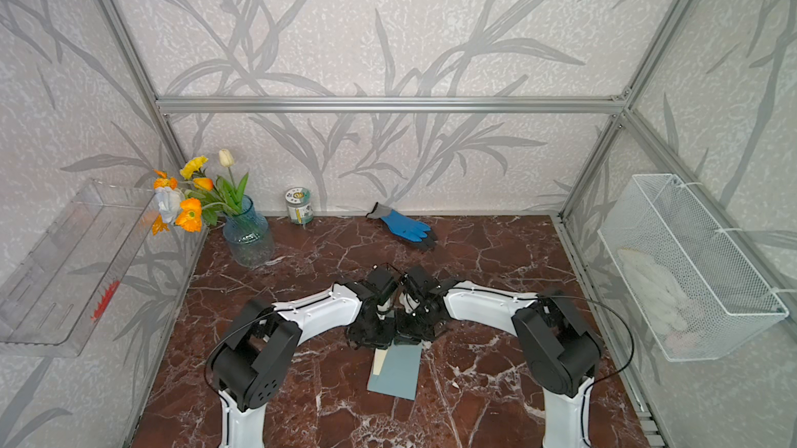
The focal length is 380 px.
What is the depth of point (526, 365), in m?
0.559
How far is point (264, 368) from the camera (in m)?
0.495
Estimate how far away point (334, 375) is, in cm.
89.8
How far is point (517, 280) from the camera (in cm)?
106.9
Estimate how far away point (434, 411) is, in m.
0.844
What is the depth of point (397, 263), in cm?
111.2
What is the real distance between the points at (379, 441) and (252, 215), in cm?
62.7
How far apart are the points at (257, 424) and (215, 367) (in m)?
0.138
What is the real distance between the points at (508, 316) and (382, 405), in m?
0.427
